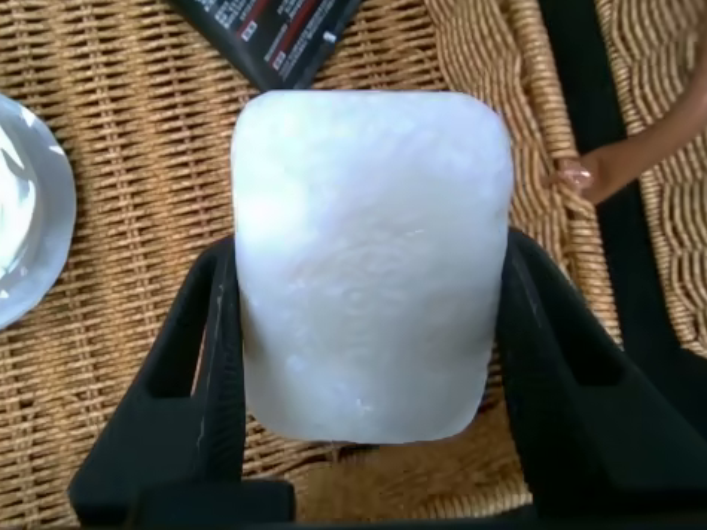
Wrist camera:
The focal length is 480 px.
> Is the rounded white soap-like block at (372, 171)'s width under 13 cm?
yes
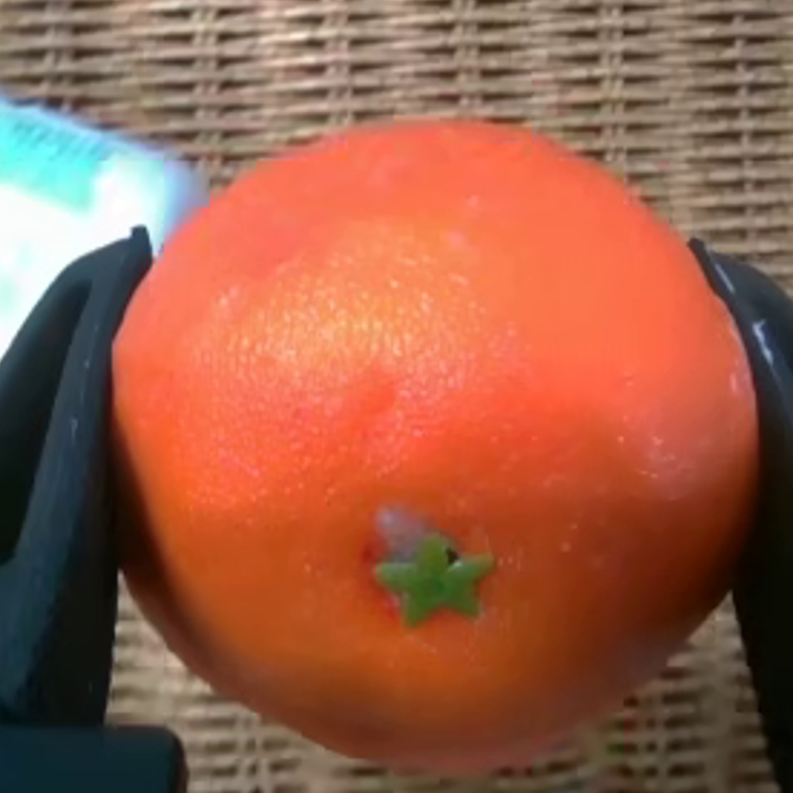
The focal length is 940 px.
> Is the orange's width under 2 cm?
no
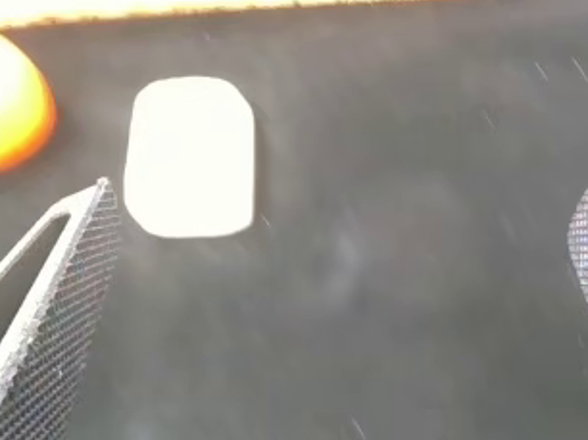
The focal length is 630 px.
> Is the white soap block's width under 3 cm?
no
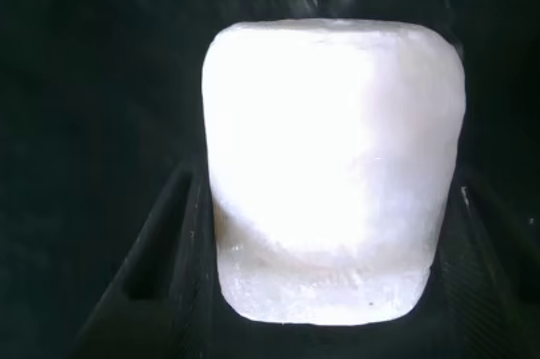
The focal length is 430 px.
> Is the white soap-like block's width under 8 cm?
yes
